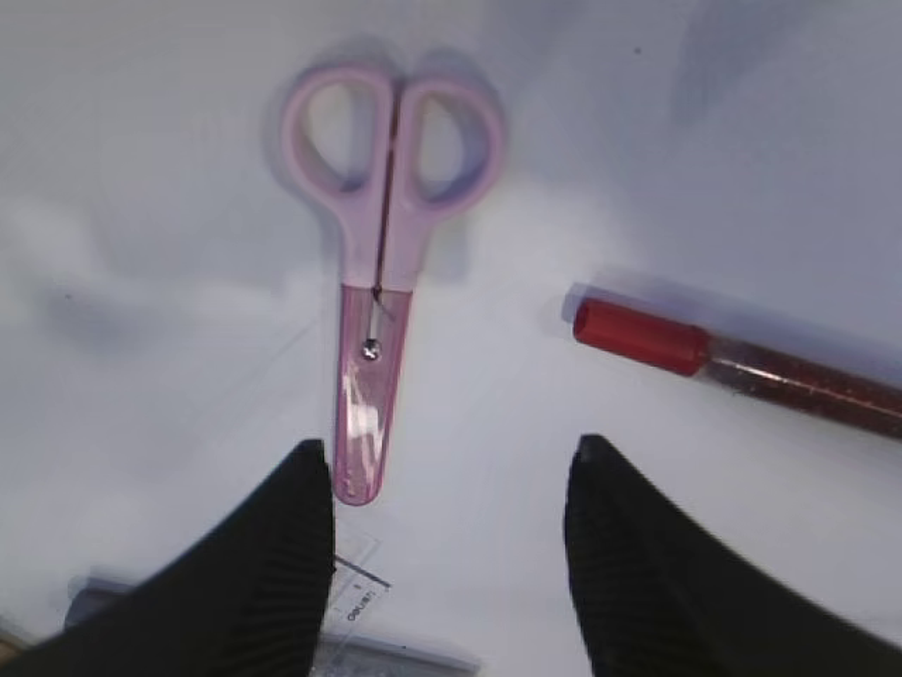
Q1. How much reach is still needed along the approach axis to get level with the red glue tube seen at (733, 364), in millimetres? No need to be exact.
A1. Along the tool axis, the red glue tube seen at (733, 364) sits beyond the tool tip by 62mm.

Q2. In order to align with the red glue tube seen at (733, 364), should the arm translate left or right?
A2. To center on the red glue tube seen at (733, 364), the arm must translate right.

